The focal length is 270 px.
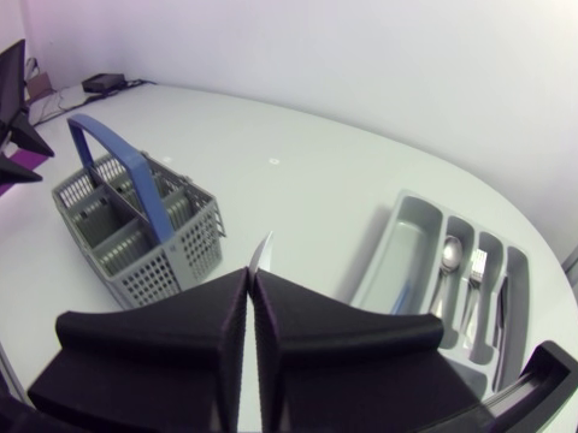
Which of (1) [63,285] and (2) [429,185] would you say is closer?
(1) [63,285]

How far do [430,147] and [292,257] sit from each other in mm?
513

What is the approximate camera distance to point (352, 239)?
425 millimetres

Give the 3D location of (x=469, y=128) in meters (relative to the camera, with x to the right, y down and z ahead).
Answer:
(0.464, -0.211, 0.558)

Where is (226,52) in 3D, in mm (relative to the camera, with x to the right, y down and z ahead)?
(-180, -511, 725)

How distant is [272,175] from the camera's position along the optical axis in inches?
20.70

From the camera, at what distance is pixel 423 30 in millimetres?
466

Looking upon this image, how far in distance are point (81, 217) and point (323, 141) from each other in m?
0.527

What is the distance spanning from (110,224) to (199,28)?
2.364 feet

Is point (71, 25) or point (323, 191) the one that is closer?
point (323, 191)

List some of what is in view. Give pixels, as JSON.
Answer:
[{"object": "silver utensil", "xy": [261, 255]}]

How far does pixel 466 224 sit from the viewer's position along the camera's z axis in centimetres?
38.6

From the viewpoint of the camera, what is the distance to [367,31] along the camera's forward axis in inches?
20.89

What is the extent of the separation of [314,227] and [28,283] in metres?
0.501

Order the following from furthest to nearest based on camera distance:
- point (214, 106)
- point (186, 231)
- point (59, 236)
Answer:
point (214, 106), point (59, 236), point (186, 231)

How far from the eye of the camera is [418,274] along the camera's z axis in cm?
37.5

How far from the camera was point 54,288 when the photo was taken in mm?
299

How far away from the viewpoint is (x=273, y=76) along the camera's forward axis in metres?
0.721
